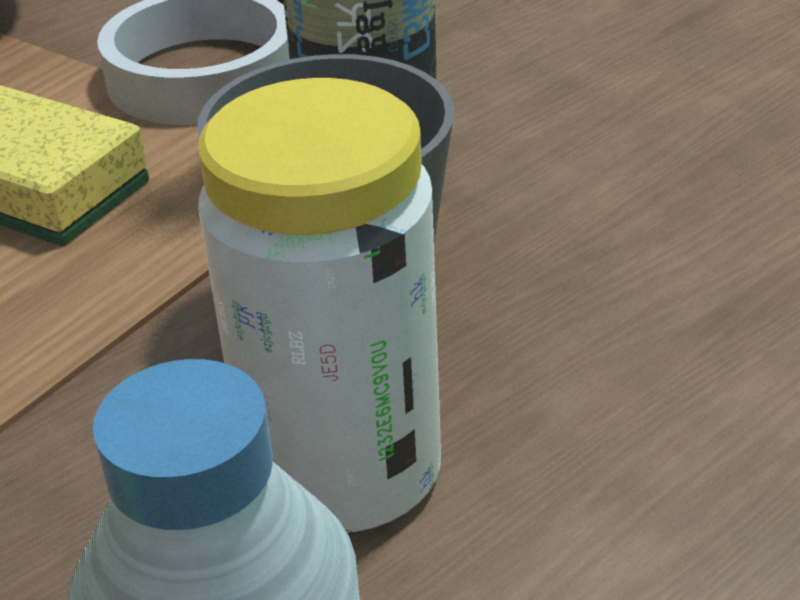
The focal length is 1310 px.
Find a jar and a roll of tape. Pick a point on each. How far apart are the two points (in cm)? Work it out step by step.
Jar: pixel (329, 286), depth ≈ 33.3 cm
Roll of tape: pixel (180, 27), depth ≈ 64.7 cm
Offset in the image plane ≈ 16.0 cm
Depth offset = 64.7 − 33.3 = 31.4 cm
Distance = √(offset in the image plane² + depth offset²) = √(16.0² + 31.4²) = 35.2 cm
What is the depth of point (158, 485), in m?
0.22
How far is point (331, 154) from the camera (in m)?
0.33
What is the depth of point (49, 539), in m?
0.40
